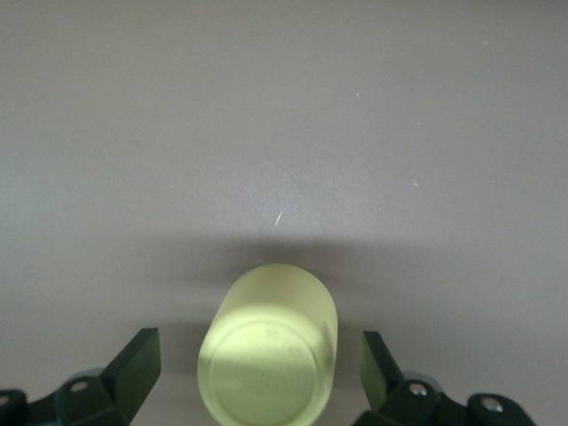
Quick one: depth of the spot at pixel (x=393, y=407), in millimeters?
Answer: 97mm, roughly.
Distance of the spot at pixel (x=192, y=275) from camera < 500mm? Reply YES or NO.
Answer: YES.
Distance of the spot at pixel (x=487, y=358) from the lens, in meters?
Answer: Roughly 0.21m.
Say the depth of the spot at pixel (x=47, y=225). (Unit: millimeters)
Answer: About 229mm.
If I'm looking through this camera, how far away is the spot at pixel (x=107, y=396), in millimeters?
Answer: 104mm or so.
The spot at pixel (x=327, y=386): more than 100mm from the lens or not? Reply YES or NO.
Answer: YES.
